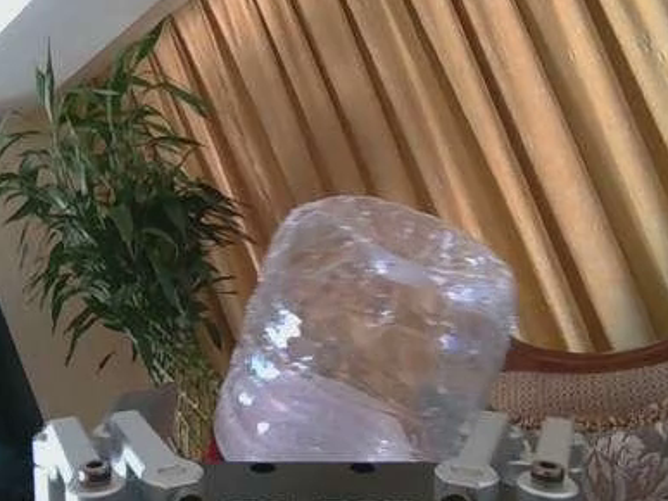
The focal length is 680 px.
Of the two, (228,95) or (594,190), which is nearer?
(594,190)

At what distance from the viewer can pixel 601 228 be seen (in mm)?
2094

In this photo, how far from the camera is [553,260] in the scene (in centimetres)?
219.7

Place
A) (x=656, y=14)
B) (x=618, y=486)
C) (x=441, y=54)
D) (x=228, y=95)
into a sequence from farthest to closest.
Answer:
1. (x=228, y=95)
2. (x=441, y=54)
3. (x=656, y=14)
4. (x=618, y=486)

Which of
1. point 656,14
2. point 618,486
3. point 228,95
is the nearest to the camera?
point 618,486

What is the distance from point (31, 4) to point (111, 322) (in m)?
1.058

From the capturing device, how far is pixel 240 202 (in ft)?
9.002

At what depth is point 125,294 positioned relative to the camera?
2.089 meters

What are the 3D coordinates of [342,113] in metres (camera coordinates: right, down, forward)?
(0.026, -0.498, 2.461)

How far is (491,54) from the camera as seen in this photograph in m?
2.164

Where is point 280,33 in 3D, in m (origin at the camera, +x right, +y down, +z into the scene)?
(-0.204, -0.814, 2.521)

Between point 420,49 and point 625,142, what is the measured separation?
70.4 cm

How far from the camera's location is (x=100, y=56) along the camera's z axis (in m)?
2.714

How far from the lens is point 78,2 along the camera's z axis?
219.9 centimetres

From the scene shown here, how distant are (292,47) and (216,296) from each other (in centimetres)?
107.7

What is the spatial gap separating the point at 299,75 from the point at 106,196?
880mm

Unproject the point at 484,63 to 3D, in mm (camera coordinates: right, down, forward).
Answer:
(468, -593, 2185)

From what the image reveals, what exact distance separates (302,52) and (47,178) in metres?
1.026

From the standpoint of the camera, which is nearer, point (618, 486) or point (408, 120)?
point (618, 486)

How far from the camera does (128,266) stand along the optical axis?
207.8 cm

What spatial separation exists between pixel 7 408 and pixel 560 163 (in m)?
1.887

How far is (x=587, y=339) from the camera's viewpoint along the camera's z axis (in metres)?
2.173

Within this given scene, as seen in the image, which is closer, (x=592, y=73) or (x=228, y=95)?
(x=592, y=73)
